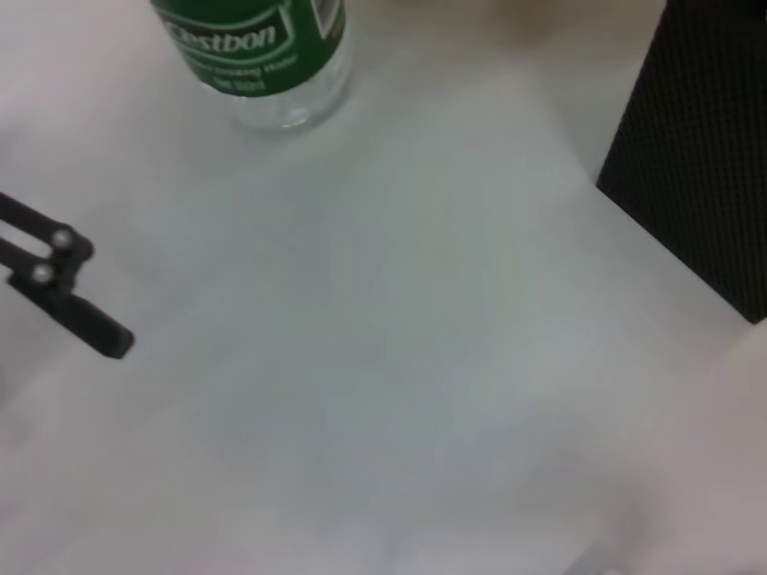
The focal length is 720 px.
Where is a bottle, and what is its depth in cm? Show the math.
Location: (272, 59)
Opposite edges: (188, 64), (350, 64)
Apparent size = 350 - 188 = 162 px
Real size ~ 5.8 cm
Depth = focal length * real size / apparent size = 720 * 5.8 / 162 = 25.8 cm
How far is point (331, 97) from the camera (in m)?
0.272
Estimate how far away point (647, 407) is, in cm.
23.5
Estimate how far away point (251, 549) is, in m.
0.234
